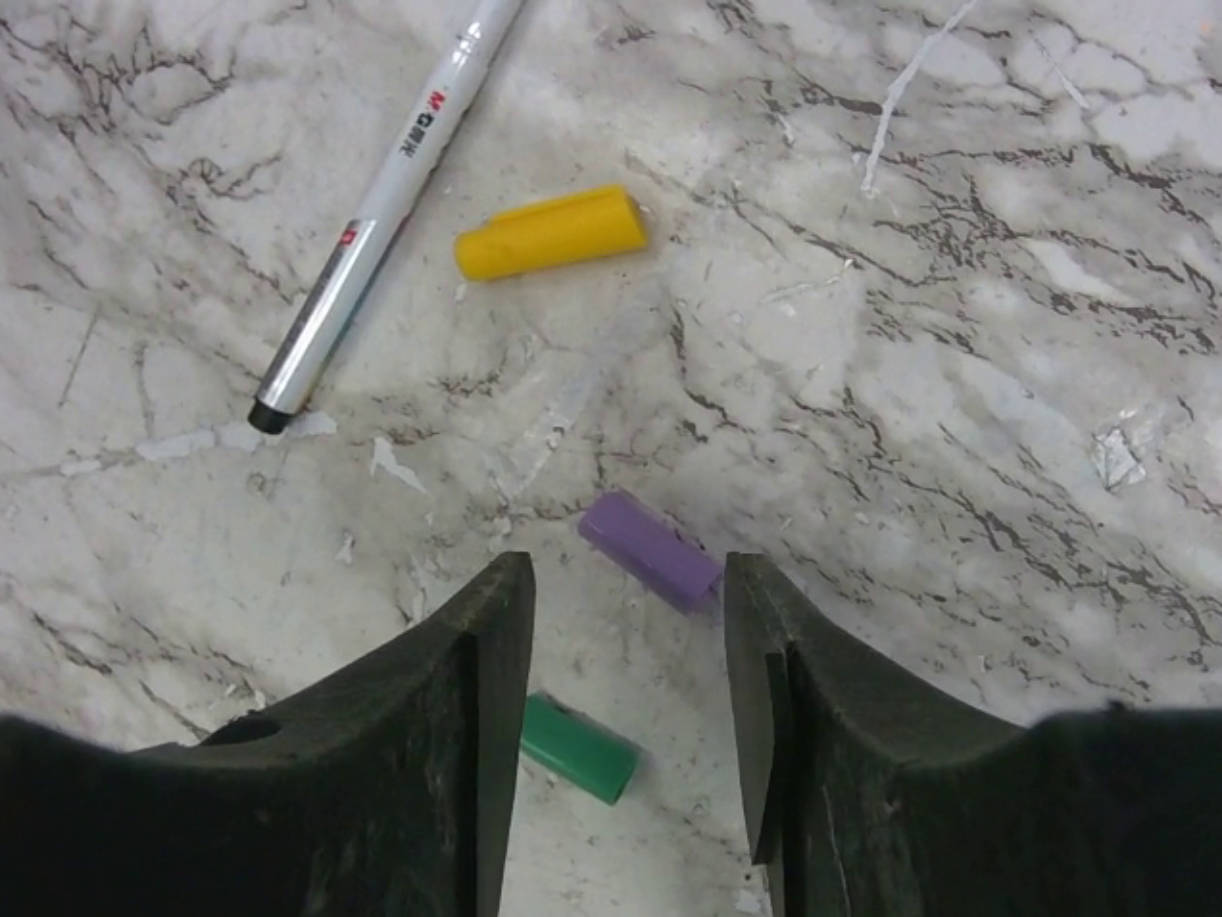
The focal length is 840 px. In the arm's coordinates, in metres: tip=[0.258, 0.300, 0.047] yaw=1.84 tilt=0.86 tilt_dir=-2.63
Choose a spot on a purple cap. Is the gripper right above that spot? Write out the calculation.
Purple cap: at (625, 529)
Spot straight below the gripper: (669, 548)
Error right in the picture ~ -0.010 m
Error up in the picture ~ 0.005 m
Picture right, in the arm's axes = (cos(yaw), sin(yaw)) = (cos(1.84), sin(1.84)) = (-0.266, 0.964)
Picture up, in the arm's axes = (-sin(yaw), cos(yaw)) = (-0.964, -0.266)
Move = error right * picture right + error up * picture up = -0.010 * (-0.266, 0.964) + 0.005 * (-0.964, -0.266) = (-0.002, -0.011) m
New position = tip + move = (0.258, 0.300) + (-0.002, -0.011) = (0.256, 0.289) m
Length of the move = sqrt((-0.002)**2 + (-0.011)**2) = 0.011 m
Lined up (within 0.02 m)? 0.011 < 0.02, so yes
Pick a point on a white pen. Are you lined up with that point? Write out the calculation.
White pen: at (456, 81)
Spot straight below the gripper: (669, 548)
Error right in the picture ~ -0.047 m
Error up in the picture ~ 0.101 m
Picture right, in the arm's axes = (cos(yaw), sin(yaw)) = (cos(1.84), sin(1.84)) = (-0.266, 0.964)
Picture up, in the arm's axes = (-sin(yaw), cos(yaw)) = (-0.964, -0.266)
Move = error right * picture right + error up * picture up = -0.047 * (-0.266, 0.964) + 0.101 * (-0.964, -0.266) = (-0.085, -0.072) m
New position = tip + move = (0.258, 0.300) + (-0.085, -0.072) = (0.173, 0.228) m
Length of the move = sqrt((-0.085)**2 + (-0.072)**2) = 0.111 m
Lined up (within 0.02 m)? 0.111 >= 0.02, so no
